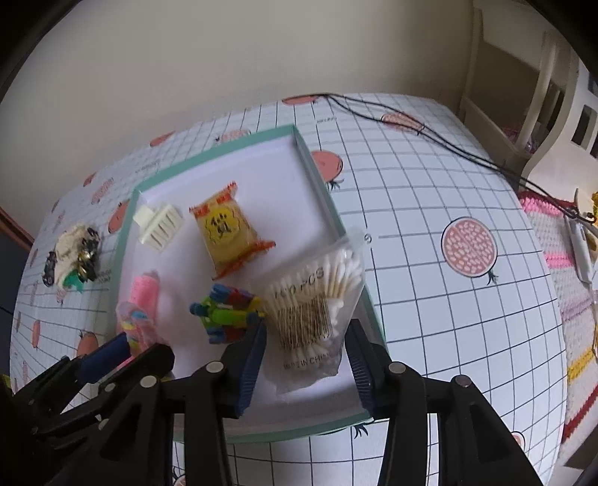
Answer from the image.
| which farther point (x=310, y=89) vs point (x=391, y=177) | Point (x=310, y=89) |
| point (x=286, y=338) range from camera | 12.8 centimeters |
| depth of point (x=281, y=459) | 12.1 centimeters |
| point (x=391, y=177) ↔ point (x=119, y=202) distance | 41.1 centimeters |
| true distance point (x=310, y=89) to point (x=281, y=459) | 54.6 centimeters |
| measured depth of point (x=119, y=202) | 28.8 centimeters |
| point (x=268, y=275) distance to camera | 18.5 centimeters |
